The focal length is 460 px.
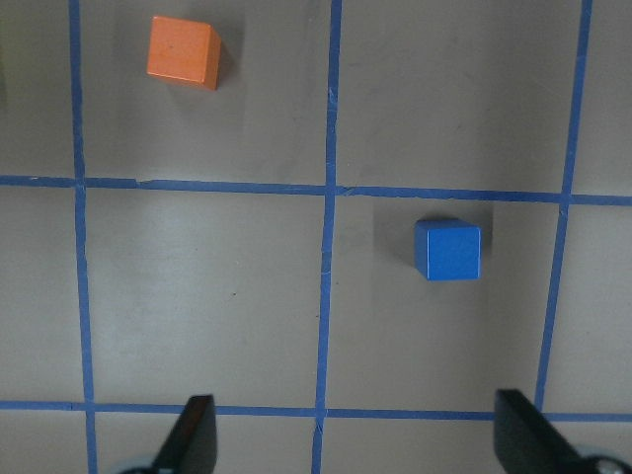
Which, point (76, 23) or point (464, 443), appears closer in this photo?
point (76, 23)

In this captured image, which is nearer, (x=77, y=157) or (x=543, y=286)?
(x=77, y=157)

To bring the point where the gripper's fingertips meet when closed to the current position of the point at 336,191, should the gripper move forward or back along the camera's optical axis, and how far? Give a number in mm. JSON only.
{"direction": "forward", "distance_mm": 292}

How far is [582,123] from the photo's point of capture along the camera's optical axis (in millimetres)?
446

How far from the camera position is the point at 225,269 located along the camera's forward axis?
0.462 metres

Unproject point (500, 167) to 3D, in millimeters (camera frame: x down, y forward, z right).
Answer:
(-68, 451, 179)

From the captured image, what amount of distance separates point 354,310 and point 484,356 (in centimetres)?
14.8

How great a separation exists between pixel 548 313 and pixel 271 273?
0.291m

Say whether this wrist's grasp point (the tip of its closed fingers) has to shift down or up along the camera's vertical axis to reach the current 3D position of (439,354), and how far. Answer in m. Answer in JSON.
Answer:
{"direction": "down", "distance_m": 0.065}

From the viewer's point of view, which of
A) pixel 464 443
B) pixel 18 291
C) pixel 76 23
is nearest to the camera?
pixel 76 23

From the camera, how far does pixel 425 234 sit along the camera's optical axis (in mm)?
422

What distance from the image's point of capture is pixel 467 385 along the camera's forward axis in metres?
0.489

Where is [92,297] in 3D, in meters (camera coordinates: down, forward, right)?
(0.061, 0.464, -0.228)

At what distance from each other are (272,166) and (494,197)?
0.222 m

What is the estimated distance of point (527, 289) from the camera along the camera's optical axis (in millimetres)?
473

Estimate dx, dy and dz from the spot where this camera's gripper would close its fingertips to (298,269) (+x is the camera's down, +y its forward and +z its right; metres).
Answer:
(-0.025, 0.304, -0.031)

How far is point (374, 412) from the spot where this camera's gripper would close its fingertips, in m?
0.359

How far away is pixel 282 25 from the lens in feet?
1.396

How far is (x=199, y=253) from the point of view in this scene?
0.459m

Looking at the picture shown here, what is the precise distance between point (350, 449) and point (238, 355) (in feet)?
0.526

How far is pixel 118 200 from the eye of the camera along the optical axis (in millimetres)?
449

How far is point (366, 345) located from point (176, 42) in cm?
33.6

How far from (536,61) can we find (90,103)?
42.5 centimetres

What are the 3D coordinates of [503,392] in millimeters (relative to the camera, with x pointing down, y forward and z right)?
(48, 141, 57)

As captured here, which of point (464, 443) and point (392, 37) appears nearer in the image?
point (392, 37)

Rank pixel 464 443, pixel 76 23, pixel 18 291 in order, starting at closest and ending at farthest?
pixel 76 23 < pixel 18 291 < pixel 464 443

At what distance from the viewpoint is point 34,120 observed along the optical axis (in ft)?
1.426
